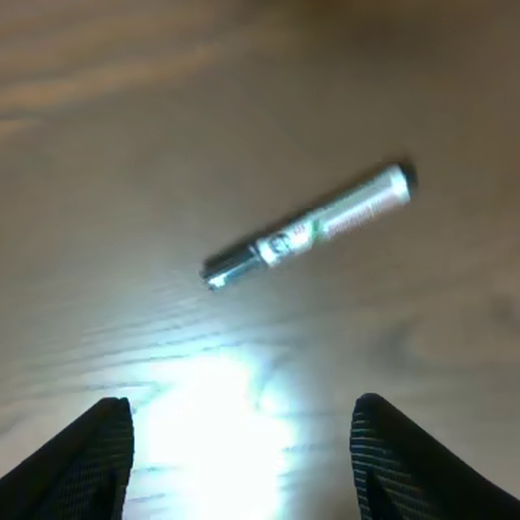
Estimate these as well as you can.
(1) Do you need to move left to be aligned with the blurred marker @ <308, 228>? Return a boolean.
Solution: false
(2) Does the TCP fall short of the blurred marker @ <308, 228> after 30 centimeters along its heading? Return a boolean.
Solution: false
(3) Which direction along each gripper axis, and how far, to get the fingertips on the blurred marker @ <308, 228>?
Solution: 3.9 centimeters right; 2.7 centimeters down; 18.4 centimeters forward
